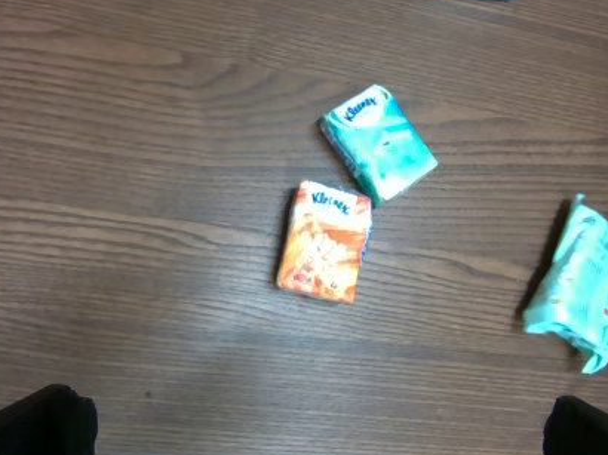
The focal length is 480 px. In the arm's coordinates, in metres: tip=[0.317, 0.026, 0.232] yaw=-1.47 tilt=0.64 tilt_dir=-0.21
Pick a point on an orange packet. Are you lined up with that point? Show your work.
Orange packet: at (329, 224)
Going straight down, the gripper lands at: (236, 347)
Gap right in the picture ~ 0.057 m
Gap up in the picture ~ 0.082 m
Picture right, in the arm's axes = (cos(yaw), sin(yaw)) = (cos(-1.47), sin(-1.47)) = (0.101, -0.995)
Picture up, in the arm's axes = (-sin(yaw), cos(yaw)) = (0.995, 0.101)
Move = gap right * picture right + gap up * picture up = 0.057 * (0.101, -0.995) + 0.082 * (0.995, 0.101) = (0.087, -0.048) m
Target = tip + move = (0.317, 0.026) + (0.087, -0.048) = (0.404, -0.022) m
Length of the move = sqrt(0.087**2 + (-0.048)**2) = 0.099 m
Lined up (within 0.02 m)? 0.099 >= 0.02, so no
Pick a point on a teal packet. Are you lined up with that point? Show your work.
Teal packet: at (576, 310)
Going straight down, the gripper lands at: (236, 347)
Gap right in the picture ~ 0.239 m
Gap up in the picture ~ 0.027 m
Picture right, in the arm's axes = (cos(yaw), sin(yaw)) = (cos(-1.47), sin(-1.47)) = (0.101, -0.995)
Picture up, in the arm's axes = (-sin(yaw), cos(yaw)) = (0.995, 0.101)
Move = gap right * picture right + gap up * picture up = 0.239 * (0.101, -0.995) + 0.027 * (0.995, 0.101) = (0.051, -0.235) m
Target = tip + move = (0.317, 0.026) + (0.051, -0.235) = (0.368, -0.209) m
Length of the move = sqrt(0.051**2 + (-0.235)**2) = 0.240 m
Lined up (within 0.02 m)? 0.240 >= 0.02, so no
